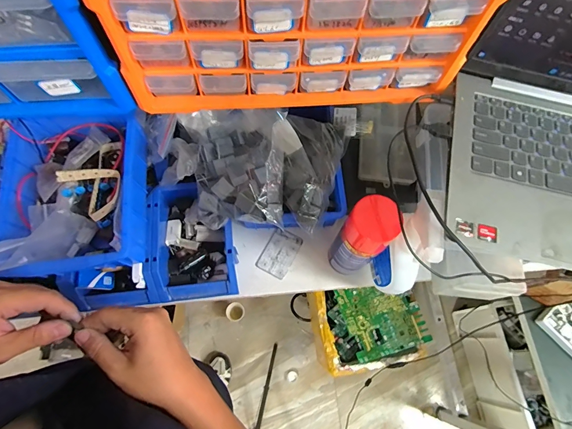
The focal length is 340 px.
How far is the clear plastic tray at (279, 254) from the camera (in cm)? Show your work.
Endpoints: (290, 232), (267, 273)
Actual size ≈ 8.3 cm
Size in the image = √((290 - 267)² + (273 - 232)²) = 47 px
Distance from the camera = focal length · actual size / size in the image = 340 · 8.3 / 47 = 60.0 cm
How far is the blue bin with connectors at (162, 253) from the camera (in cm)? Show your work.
Endpoints: (190, 182), (190, 300)
Actual size ≈ 19.0 cm
Size in the image = 300 - 182 = 118 px
Distance from the camera = focal length · actual size / size in the image = 340 · 19.0 / 118 = 54.7 cm
